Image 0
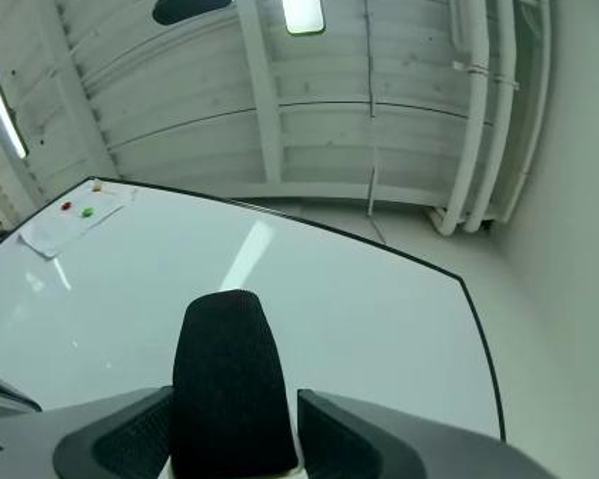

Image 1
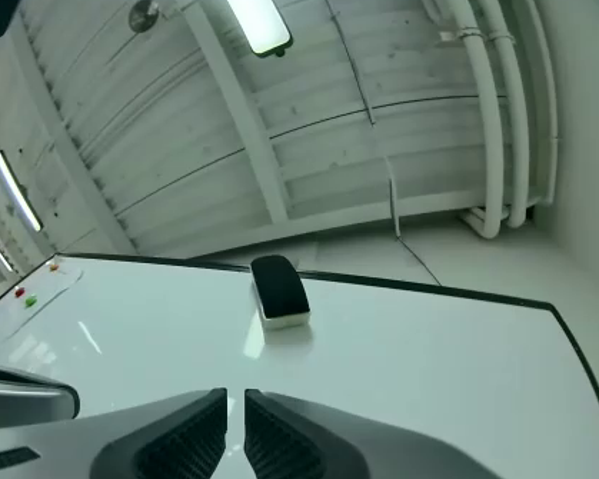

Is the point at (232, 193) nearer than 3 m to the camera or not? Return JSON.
{"result": true}

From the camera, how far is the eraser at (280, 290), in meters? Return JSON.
{"result_m": 0.24}

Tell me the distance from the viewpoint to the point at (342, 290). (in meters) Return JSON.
{"result_m": 0.31}

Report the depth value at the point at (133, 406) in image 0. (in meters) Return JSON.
{"result_m": 0.05}

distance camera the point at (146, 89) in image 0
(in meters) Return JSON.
{"result_m": 1.32}

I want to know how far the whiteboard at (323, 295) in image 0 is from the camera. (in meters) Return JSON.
{"result_m": 0.38}

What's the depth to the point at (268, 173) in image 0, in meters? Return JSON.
{"result_m": 1.51}

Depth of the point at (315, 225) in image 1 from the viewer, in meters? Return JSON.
{"result_m": 1.36}

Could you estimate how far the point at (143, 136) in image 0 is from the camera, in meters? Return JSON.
{"result_m": 1.54}

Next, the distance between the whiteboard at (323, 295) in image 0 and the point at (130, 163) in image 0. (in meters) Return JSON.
{"result_m": 2.28}

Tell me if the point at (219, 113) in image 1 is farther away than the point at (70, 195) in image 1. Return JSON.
{"result": false}

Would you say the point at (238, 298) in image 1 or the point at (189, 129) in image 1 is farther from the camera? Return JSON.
{"result": "point at (189, 129) in image 1"}

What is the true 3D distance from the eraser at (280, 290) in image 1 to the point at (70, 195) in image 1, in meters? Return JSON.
{"result_m": 2.88}

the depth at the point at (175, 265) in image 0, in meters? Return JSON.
{"result_m": 0.33}

